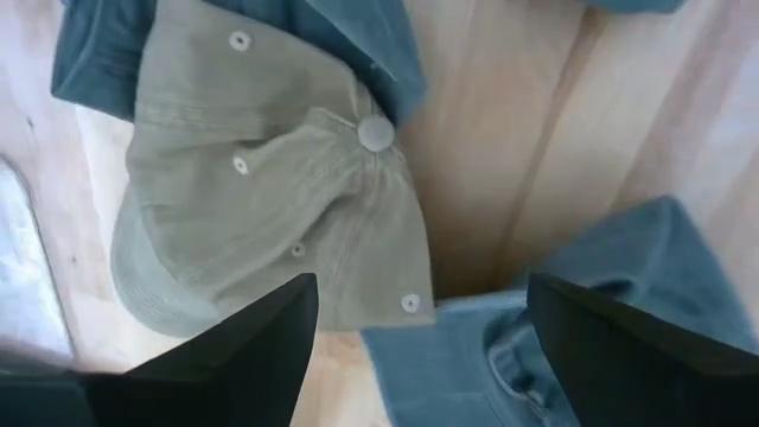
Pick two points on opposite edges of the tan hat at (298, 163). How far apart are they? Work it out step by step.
Physical span ≈ 13.3 cm
Opposite edges: (129, 170), (404, 159)
Apparent span = √((404 - 129)² + (170 - 159)²) = 275 px
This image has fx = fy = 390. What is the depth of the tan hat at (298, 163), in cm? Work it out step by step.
Distance = focal length × physical span / apparent span = 390 × 13.3 / 275 = 18.9 cm
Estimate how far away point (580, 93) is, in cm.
18.1
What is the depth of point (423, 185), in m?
0.222
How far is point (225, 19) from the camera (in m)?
0.160
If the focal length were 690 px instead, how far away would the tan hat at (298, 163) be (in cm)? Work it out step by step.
Distance = focal length × physical span / apparent span = 690 × 13.3 / 275 = 33.4 cm
